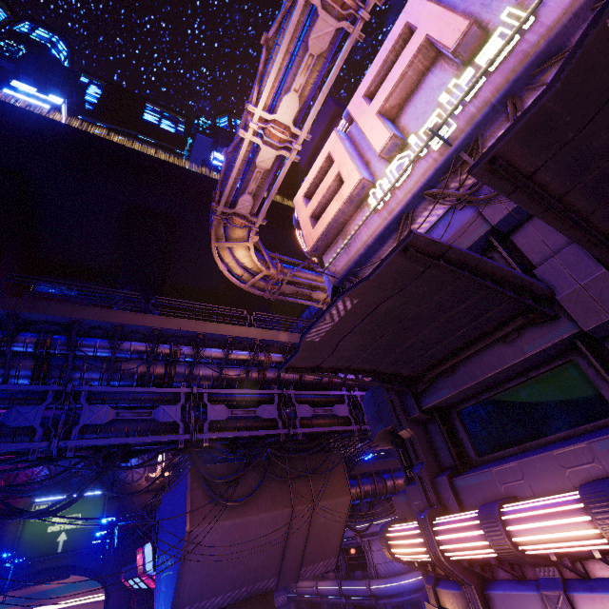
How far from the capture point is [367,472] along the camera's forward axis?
2341 cm

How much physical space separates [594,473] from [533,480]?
102cm

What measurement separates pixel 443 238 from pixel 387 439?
21.8 ft

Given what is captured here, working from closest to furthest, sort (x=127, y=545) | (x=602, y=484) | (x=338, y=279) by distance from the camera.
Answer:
(x=602, y=484) → (x=338, y=279) → (x=127, y=545)

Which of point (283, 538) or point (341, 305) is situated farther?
point (283, 538)

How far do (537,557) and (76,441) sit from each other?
1429cm

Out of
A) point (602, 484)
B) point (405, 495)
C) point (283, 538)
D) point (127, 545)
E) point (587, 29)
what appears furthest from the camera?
point (127, 545)

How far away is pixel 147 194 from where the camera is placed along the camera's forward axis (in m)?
60.7

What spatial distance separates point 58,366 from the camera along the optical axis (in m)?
13.0

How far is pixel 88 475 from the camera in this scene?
39938 millimetres

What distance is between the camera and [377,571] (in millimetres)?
29734

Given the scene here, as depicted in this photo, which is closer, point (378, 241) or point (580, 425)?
point (580, 425)

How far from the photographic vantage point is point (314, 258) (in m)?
18.1

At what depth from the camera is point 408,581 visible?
27.8 m

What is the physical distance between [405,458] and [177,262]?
75.4 meters

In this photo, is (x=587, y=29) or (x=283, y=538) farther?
(x=283, y=538)

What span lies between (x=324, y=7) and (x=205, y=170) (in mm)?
73977

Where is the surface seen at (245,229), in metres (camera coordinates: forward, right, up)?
(17.86, -3.43, 4.38)

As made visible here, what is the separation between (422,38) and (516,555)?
465 inches

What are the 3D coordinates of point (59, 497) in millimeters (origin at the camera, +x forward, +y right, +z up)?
(34906, -28089, -22089)

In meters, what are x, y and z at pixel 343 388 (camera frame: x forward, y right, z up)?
(19.95, 2.53, -5.52)

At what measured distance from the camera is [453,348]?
24.0 feet

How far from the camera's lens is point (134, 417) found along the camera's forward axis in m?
13.2
